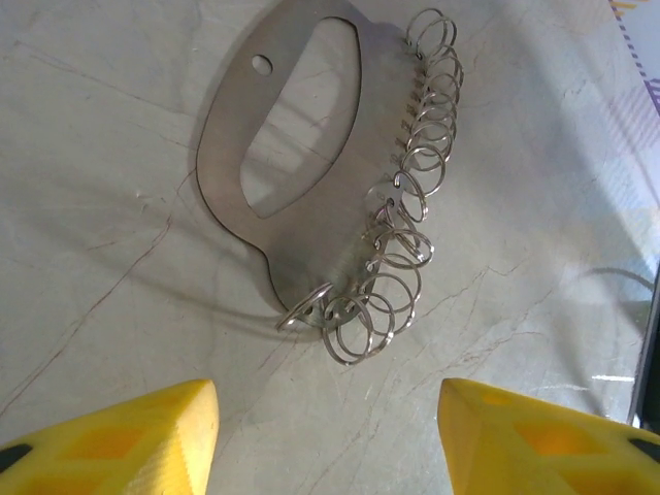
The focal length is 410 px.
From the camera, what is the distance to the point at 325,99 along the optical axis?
0.532ft

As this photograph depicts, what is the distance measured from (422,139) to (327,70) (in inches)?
2.27

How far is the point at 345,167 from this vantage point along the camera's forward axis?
16.0 cm

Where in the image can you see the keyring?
(381, 114)

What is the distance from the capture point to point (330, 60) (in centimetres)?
16.8

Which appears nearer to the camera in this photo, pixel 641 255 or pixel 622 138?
pixel 641 255

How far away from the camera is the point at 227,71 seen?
0.453 feet

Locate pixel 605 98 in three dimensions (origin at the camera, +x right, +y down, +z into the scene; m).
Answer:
(0.252, -0.135, 0.359)

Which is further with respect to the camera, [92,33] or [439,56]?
[439,56]

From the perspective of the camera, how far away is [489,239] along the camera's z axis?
8.29 inches

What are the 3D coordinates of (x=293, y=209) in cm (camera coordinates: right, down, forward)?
(-1.1, -1.4, 14.2)

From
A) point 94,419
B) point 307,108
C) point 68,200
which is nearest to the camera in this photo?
point 94,419

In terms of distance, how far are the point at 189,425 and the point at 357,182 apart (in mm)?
112

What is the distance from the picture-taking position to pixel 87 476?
2.33 inches

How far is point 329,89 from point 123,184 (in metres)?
0.091

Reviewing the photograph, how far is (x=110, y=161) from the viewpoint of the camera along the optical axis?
0.366ft

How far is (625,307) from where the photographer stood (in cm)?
29.6
